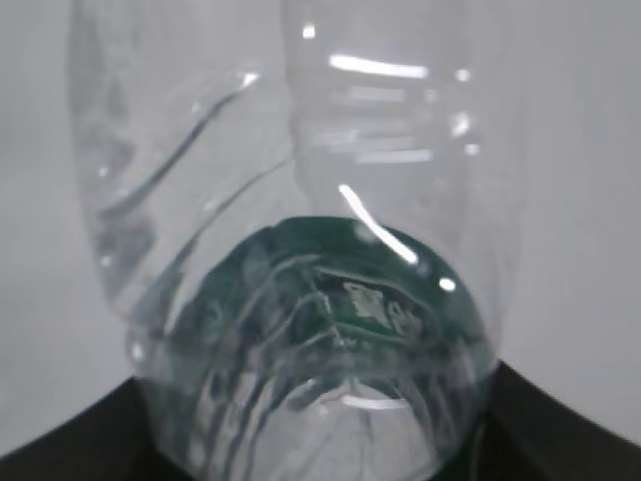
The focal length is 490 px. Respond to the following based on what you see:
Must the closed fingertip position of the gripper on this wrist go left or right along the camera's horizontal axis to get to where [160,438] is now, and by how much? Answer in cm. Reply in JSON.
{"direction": "left", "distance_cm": 2.3}

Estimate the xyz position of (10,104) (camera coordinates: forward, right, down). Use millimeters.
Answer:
(235, -148, -56)

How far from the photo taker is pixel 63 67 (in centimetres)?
26.5

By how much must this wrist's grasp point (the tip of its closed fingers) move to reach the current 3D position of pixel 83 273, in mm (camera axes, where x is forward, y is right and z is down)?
(149, -130, 2)

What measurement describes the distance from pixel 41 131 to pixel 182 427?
0.219m

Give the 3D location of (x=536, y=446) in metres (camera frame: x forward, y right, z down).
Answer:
(0.065, 0.028, 0.029)

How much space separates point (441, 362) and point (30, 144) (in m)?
0.232

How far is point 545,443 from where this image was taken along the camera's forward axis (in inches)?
2.59

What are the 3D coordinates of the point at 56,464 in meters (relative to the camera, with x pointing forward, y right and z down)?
(0.062, -0.033, 0.030)

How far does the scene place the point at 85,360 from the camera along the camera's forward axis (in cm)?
26.8

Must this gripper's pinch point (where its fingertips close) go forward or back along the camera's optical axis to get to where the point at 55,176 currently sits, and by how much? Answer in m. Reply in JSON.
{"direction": "forward", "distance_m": 0.136}

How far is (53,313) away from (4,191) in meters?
0.065

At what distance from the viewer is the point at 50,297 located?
0.251 m

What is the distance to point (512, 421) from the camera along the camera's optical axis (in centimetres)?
7.2

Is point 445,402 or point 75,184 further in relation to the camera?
point 75,184

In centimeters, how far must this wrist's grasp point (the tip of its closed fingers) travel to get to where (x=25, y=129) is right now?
20.1

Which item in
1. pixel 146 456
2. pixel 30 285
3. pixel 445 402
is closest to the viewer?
pixel 146 456

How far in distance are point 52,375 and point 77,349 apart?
0.060 ft

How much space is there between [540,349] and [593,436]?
320 mm

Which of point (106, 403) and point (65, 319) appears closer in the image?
point (106, 403)

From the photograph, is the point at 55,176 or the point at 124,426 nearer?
the point at 124,426

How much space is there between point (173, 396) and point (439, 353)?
51 millimetres

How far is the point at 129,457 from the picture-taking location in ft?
0.208

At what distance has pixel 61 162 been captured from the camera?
261 mm

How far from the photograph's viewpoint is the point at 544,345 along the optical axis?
35.7 cm

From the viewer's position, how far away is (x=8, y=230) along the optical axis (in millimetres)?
230

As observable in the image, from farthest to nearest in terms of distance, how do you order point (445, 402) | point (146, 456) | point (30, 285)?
point (30, 285), point (445, 402), point (146, 456)
